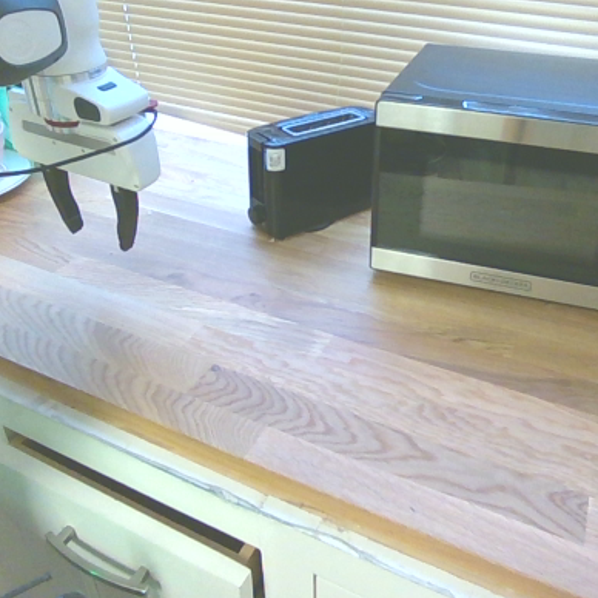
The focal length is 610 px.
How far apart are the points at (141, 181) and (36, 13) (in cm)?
18.9
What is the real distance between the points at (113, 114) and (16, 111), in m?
0.162
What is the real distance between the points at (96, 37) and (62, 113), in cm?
8.5
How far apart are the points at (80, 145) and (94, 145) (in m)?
0.019
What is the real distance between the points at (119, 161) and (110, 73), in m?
0.096
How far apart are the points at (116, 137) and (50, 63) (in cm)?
9.3
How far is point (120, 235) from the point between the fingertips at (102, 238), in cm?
5.3
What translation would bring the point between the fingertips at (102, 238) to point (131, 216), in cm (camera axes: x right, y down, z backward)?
5.1, -2.6, 4.1
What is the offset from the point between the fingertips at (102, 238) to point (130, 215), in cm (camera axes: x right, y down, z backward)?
5.0, -2.8, 4.5
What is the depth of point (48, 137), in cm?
68.8
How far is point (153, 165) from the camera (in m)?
0.663
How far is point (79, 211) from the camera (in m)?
0.769
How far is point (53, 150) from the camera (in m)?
0.694
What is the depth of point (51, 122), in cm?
65.2
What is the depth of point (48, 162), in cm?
71.0
